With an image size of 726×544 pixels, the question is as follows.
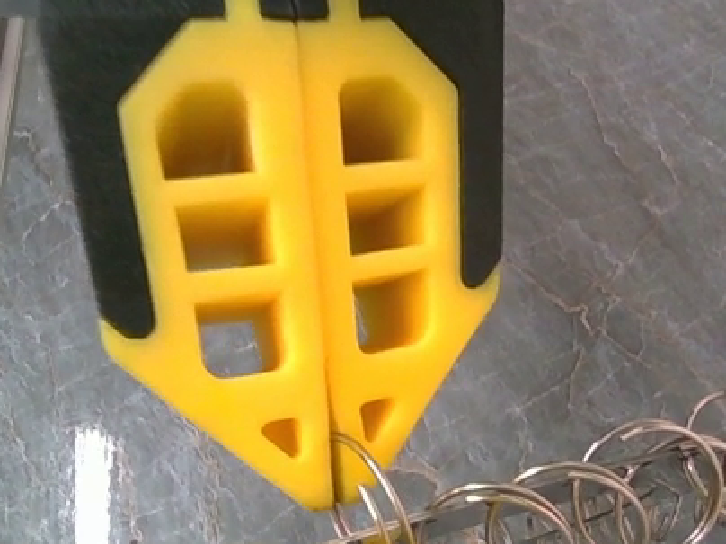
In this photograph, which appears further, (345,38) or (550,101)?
(550,101)

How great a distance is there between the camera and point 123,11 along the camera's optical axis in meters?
0.080

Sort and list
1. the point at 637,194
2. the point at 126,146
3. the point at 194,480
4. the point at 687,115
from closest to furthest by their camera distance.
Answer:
the point at 126,146
the point at 194,480
the point at 637,194
the point at 687,115

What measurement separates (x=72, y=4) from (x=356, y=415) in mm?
59

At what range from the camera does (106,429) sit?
26.5 centimetres

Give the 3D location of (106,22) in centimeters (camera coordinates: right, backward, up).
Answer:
(-2.7, -7.9, 2.7)

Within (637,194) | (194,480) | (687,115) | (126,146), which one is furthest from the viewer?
(687,115)

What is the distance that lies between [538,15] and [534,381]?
0.739 ft

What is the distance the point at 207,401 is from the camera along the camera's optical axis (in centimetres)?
8.8

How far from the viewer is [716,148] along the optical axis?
33.1cm

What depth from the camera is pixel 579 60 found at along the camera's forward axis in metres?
0.370

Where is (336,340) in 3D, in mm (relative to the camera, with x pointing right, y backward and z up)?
(-3, -93, -9)

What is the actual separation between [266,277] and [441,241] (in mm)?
24

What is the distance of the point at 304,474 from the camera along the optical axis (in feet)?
0.306

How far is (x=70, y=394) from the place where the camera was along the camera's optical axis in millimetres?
274

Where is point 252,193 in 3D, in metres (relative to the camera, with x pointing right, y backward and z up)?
(-0.013, -0.084, 0.009)

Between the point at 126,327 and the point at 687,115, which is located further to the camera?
the point at 687,115

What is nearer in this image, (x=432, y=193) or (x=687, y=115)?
(x=432, y=193)

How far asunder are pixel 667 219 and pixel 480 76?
247 millimetres

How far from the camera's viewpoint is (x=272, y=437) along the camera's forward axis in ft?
0.305

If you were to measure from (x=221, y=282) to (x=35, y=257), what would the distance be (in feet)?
0.854

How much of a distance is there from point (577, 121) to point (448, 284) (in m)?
0.276

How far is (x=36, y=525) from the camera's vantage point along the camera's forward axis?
245 mm
